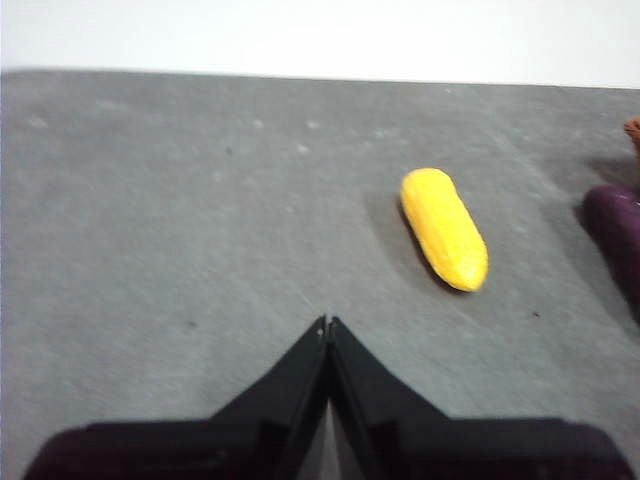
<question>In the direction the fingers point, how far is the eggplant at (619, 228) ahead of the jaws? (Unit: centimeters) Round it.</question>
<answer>21 centimeters.</answer>
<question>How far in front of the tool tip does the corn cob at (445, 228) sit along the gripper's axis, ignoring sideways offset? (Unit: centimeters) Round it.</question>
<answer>18 centimeters.</answer>
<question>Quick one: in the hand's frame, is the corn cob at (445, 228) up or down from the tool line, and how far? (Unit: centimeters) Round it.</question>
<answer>Down 3 centimeters.</answer>
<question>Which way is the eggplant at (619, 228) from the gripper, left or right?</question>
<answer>Right.</answer>
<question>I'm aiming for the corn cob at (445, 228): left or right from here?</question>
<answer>Right.</answer>
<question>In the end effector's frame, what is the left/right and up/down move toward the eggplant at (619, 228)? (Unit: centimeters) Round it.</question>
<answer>Right 22 centimeters; down 4 centimeters.</answer>
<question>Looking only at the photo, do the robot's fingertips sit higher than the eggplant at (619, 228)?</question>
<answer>No.</answer>
